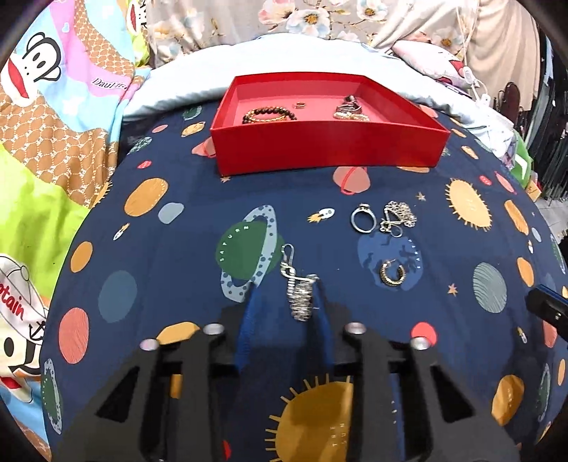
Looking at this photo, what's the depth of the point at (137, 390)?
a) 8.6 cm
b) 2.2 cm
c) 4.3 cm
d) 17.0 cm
c
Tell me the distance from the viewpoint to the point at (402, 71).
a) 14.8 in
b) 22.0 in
b
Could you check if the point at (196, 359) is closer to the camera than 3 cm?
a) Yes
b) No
b
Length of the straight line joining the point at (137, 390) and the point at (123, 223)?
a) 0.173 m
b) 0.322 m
a
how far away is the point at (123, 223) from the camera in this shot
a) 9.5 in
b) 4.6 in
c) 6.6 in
c
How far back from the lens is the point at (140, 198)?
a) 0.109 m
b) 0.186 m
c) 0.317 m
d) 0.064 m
b
